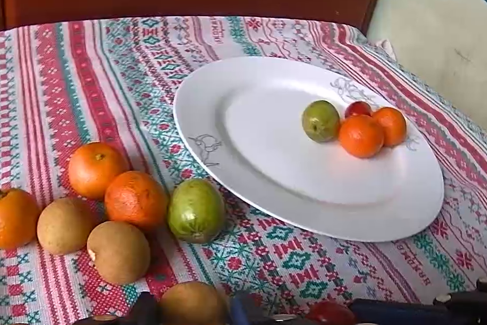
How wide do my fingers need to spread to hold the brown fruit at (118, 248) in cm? 2.6cm
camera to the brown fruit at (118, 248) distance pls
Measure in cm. 16.6cm
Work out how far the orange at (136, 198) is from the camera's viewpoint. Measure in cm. 18.3cm
